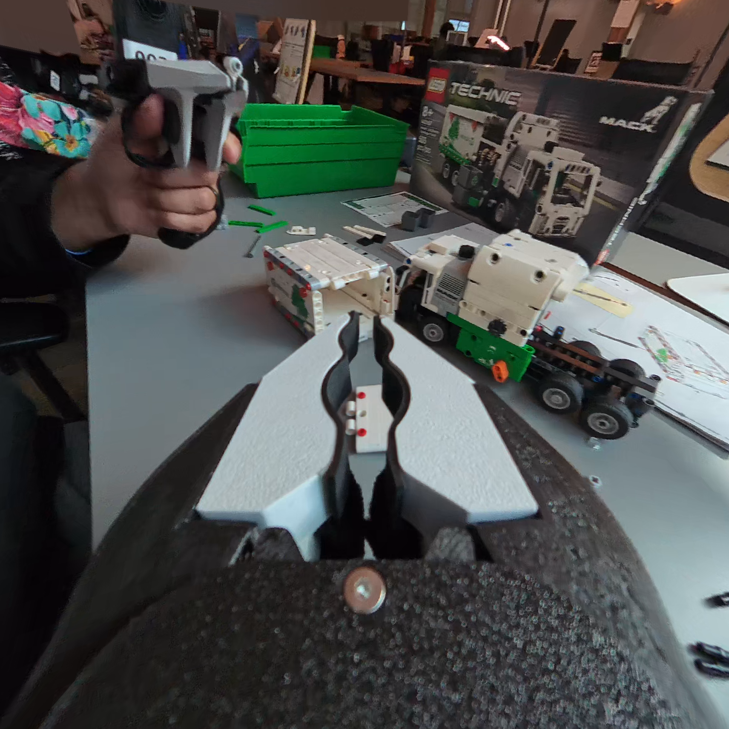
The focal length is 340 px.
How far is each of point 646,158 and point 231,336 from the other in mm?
460

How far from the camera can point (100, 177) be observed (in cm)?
28.5

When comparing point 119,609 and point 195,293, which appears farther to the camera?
point 195,293

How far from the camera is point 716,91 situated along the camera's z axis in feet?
2.835

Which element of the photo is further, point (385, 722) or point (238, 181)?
point (238, 181)

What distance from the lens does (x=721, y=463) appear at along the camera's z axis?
9.36 inches

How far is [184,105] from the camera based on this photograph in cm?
21.9

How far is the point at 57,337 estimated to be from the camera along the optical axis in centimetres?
35.7

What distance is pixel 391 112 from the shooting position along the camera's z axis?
11.481ft

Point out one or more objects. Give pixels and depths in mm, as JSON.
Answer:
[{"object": "green bin", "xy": [320, 152], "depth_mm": 539}, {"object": "grey desk", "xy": [173, 342], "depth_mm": 290}, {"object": "white panel", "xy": [370, 420], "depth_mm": 233}]

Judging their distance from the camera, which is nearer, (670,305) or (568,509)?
(568,509)

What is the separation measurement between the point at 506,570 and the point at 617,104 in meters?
0.496

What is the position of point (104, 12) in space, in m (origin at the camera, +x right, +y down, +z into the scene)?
(-2.022, -2.748, 2.611)

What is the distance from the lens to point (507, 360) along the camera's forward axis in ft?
0.853

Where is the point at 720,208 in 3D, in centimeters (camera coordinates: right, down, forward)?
(108.6, -48.0, 100.9)

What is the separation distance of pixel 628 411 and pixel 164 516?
0.270 metres

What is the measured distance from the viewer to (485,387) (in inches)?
3.70

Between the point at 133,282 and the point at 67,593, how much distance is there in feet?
0.882
